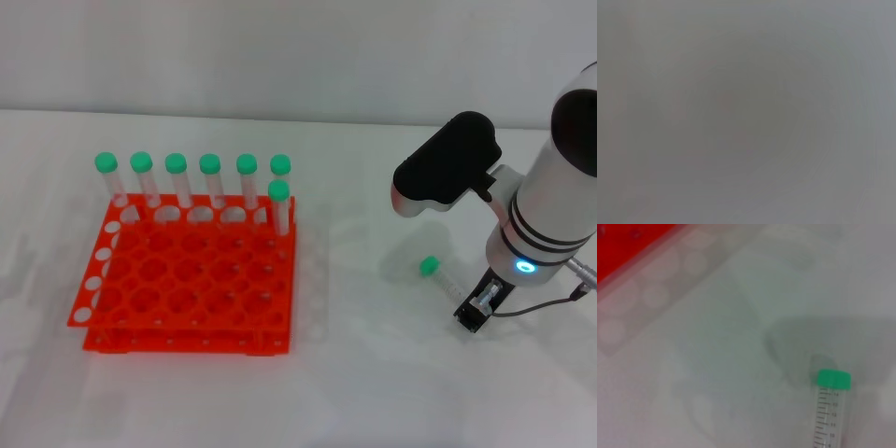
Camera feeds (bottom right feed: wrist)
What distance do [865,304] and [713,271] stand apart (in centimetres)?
13.0

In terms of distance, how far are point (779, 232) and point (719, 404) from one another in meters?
0.151

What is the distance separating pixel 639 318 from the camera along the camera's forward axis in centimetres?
20.8

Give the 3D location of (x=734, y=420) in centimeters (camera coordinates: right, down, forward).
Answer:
(-1.1, 6.0, 20.3)

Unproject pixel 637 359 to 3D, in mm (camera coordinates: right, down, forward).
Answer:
(-79, 16, 201)

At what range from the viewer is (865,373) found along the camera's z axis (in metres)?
0.229

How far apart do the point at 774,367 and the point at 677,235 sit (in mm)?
129

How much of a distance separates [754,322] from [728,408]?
69 millimetres

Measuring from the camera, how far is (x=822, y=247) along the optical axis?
24.7 centimetres

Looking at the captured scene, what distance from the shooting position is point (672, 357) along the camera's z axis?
20.5 cm

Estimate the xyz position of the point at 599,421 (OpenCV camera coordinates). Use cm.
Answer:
(-9.9, 5.6, 18.8)

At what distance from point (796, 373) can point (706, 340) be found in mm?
74

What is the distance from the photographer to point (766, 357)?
217 millimetres

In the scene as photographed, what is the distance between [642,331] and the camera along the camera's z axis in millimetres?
206

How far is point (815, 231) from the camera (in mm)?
249

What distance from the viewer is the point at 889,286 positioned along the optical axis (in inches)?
9.88

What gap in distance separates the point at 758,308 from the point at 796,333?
0.036 m

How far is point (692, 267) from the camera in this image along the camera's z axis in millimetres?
222
